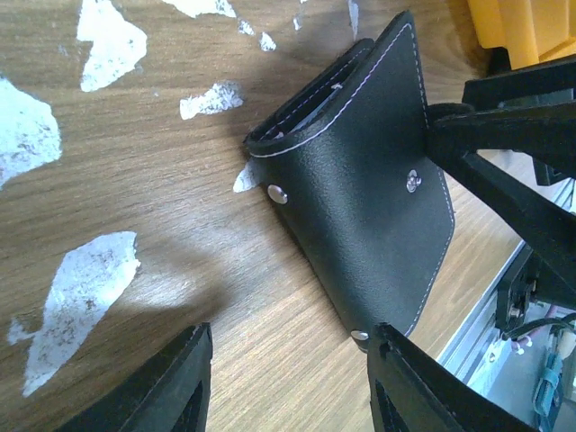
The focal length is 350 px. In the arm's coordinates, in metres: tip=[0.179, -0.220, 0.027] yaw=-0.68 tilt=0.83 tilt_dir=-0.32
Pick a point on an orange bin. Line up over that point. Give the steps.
Orange bin: pixel (535, 29)
Going straight down, the gripper lands at: (241, 321)
Gap right in the picture ≈ 0.149 m
Gap up in the picture ≈ 0.107 m
Picture right, in the arm's axes = (cos(yaw), sin(yaw)) = (cos(-0.68), sin(-0.68)) = (0.778, -0.629)
Picture up, in the arm's axes = (-sin(yaw), cos(yaw)) = (0.629, 0.778)
Move = gap right × picture right + gap up × picture up = 0.149 × (0.778, -0.629) + 0.107 × (0.629, 0.778) = (0.183, -0.010) m
New position = tip + move = (0.179, -0.220) + (0.183, -0.010) = (0.362, -0.230) m
Distance to move = √(0.183² + (-0.010)²) = 0.183 m
Lined up before moving (within 0.02 m)? 0.183 ≥ 0.02, so no
